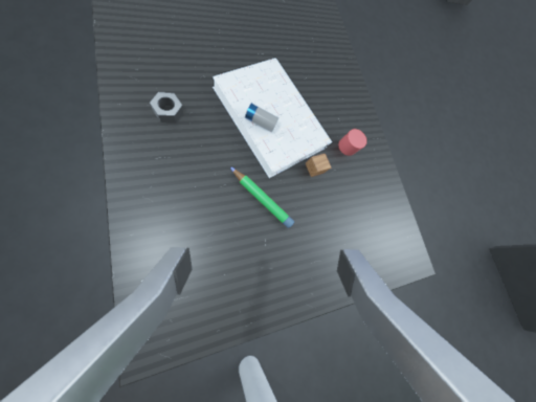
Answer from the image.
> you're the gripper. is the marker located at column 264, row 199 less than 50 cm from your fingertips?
yes
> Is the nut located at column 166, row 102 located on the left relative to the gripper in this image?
yes
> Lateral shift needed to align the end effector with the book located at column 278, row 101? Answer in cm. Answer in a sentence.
Compared with the fingertips, the book located at column 278, row 101 sits off to the side by 2.1 cm right.
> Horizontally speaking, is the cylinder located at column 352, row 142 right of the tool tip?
yes
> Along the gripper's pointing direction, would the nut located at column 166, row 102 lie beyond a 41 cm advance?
no
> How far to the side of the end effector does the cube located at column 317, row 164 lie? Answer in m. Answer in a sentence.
The arm's lateral step to align the jaws with the cube located at column 317, row 164 is 0.085 m right.
